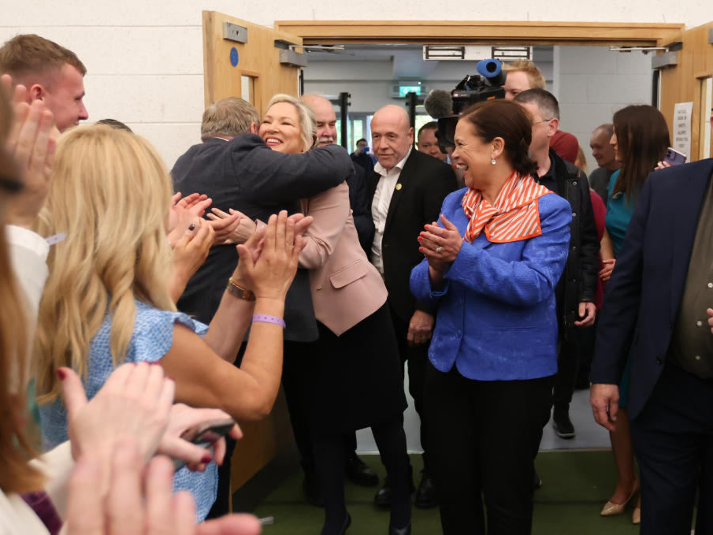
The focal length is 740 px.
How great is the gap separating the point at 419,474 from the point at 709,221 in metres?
1.88

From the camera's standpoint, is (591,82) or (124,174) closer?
(124,174)

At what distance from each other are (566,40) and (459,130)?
204 cm

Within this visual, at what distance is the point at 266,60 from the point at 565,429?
2342 mm

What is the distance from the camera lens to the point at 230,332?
5.47 ft

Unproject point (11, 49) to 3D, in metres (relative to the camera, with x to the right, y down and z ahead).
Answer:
(-1.02, -0.65, 2.17)

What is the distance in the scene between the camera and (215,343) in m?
1.66

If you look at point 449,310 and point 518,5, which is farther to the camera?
point 518,5

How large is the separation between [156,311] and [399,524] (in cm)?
169

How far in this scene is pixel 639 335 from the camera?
1909mm

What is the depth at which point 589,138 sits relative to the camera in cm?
633

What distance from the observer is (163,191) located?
1.26 meters

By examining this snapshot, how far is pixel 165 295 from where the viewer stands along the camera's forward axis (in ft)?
4.07

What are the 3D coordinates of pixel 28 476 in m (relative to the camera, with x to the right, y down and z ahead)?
(-0.28, 0.18, 0.62)

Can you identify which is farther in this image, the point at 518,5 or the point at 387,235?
the point at 518,5

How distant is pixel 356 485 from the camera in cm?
318

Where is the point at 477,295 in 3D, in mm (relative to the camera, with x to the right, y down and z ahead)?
(330, 76, 2017)

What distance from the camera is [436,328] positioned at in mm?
2134

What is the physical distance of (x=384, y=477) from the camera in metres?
3.24

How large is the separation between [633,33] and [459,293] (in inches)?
98.1

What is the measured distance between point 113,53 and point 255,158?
1.89 m

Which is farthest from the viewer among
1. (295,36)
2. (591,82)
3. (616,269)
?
(591,82)

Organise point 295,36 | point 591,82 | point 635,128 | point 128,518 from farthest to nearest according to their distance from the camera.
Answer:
point 591,82 > point 295,36 > point 635,128 > point 128,518
